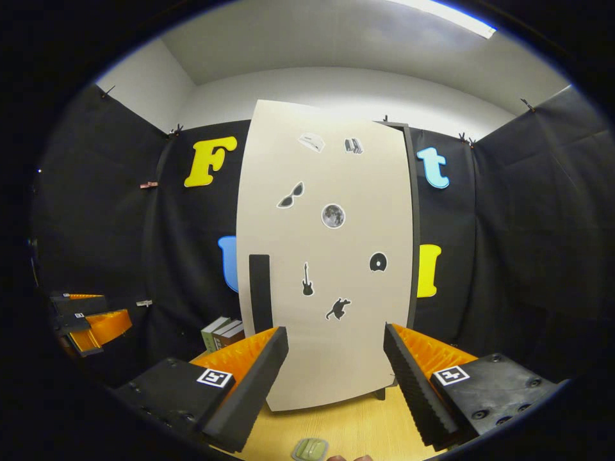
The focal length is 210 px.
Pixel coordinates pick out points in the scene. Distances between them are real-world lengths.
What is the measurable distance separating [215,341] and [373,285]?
53.1 centimetres

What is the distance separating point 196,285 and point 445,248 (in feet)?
4.001

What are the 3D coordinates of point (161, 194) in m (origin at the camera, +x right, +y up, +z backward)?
(-0.696, 0.194, -0.775)

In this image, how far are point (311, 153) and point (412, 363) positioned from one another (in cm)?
37.4

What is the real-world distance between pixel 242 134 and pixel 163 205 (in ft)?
1.738

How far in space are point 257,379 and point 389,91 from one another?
5.260 ft

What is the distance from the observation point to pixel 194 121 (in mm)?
830

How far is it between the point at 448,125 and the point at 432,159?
46.2cm

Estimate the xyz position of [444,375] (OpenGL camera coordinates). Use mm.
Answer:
(56, -71, -51)

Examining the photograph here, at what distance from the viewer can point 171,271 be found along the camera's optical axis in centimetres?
76.5

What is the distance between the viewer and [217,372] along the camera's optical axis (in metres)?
0.067

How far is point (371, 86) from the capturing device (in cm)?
103.4

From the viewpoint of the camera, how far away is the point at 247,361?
9.4 centimetres

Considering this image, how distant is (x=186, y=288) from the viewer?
2.554 ft

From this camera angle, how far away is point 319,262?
1.154 feet

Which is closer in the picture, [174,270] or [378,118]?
[174,270]

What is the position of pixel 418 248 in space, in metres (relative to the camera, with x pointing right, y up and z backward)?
(0.243, -0.045, -0.403)

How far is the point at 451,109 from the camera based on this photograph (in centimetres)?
98.9

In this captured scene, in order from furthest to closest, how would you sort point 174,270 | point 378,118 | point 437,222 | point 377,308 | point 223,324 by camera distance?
point 378,118 > point 437,222 > point 174,270 > point 223,324 > point 377,308

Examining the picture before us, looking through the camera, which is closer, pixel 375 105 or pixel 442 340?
pixel 442 340

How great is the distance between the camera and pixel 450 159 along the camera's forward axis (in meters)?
0.903

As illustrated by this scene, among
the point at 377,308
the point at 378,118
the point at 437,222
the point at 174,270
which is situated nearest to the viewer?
the point at 377,308

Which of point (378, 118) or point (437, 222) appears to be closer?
point (437, 222)
